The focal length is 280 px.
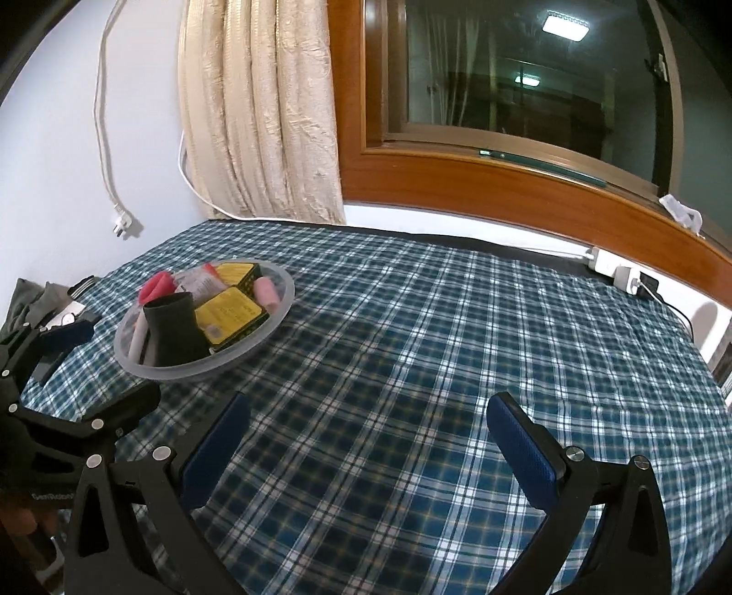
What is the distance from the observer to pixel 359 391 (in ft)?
0.742

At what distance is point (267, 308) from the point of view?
10.97 inches

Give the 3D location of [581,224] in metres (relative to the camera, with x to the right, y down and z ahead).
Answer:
(0.401, -0.161, 0.405)

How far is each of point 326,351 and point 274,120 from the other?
0.502 meters

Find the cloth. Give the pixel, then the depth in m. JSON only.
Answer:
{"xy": [411, 343], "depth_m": 0.277}

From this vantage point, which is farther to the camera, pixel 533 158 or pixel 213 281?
pixel 533 158

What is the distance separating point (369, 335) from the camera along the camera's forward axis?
0.943 ft

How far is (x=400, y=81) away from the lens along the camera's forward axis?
489mm

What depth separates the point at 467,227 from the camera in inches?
19.98

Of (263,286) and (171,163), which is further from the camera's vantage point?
(171,163)

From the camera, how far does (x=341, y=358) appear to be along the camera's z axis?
0.258m

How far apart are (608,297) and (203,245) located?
2.619 ft

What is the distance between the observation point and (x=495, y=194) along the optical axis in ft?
1.477

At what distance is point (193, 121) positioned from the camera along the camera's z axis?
483mm

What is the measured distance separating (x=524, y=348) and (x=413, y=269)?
0.203m

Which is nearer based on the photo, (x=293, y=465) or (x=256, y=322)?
(x=293, y=465)

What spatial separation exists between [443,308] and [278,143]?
48.1 cm

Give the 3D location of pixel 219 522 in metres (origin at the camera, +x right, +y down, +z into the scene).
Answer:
(-0.094, 0.135, 0.124)
